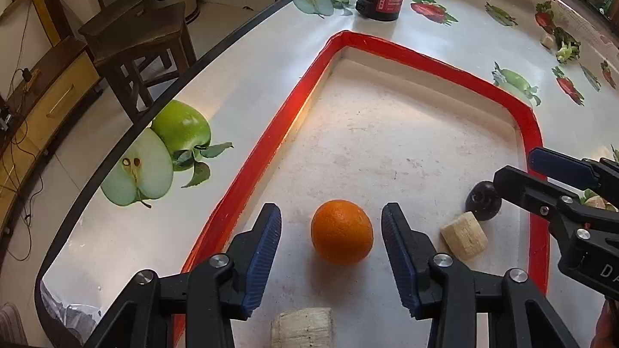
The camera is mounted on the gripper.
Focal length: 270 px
The span of the orange from edge to edge is 0.032 meters.
Along the camera's viewing axis, the wooden stool is 0.706 meters out.
Of the pair the red-rimmed white tray and the orange, the one farther out is the red-rimmed white tray.
